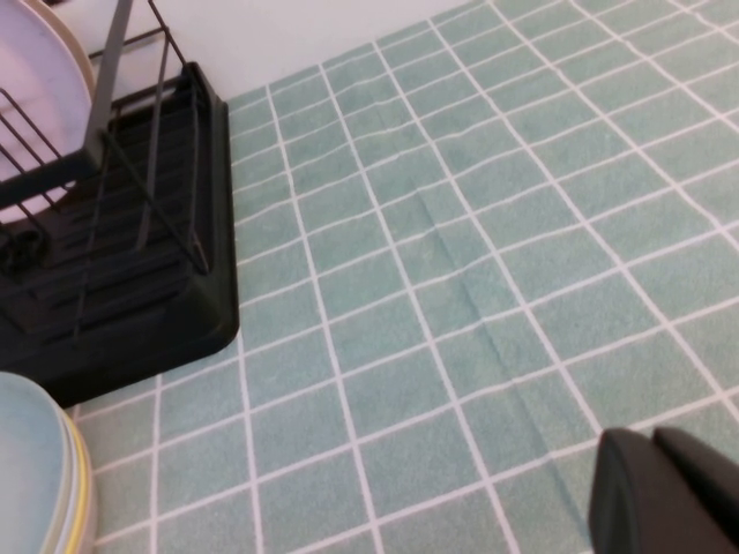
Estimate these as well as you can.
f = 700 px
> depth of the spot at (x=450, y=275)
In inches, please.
~15.3 inches
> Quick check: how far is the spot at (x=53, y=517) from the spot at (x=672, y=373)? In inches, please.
~10.9 inches
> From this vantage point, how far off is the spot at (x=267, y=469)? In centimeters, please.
~33.6 centimeters
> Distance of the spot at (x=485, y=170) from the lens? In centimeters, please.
~43.8 centimeters
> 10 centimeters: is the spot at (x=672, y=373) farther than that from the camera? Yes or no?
Yes
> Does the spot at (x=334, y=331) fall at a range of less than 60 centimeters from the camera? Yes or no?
Yes
